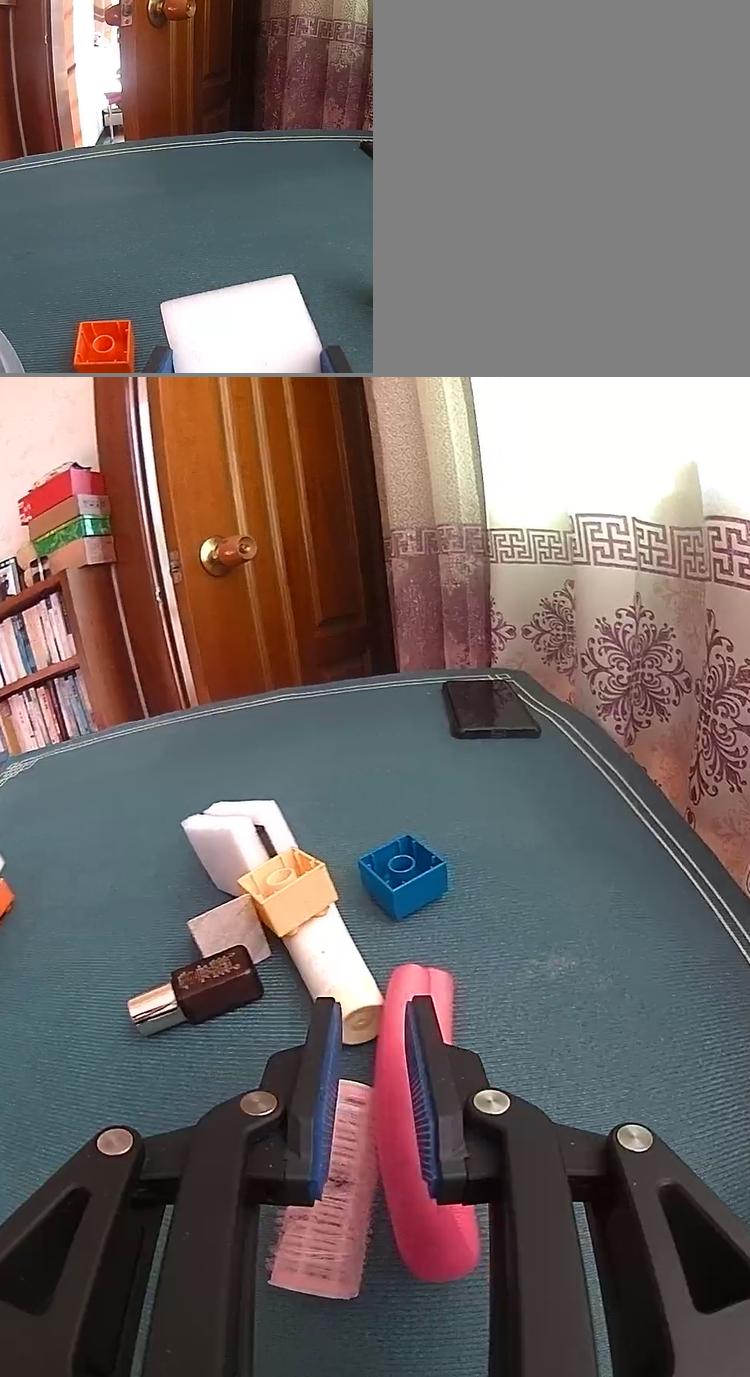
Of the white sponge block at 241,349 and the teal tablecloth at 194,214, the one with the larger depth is the teal tablecloth.
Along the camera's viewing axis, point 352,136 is 57.0 cm out.
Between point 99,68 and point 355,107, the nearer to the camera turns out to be point 355,107.
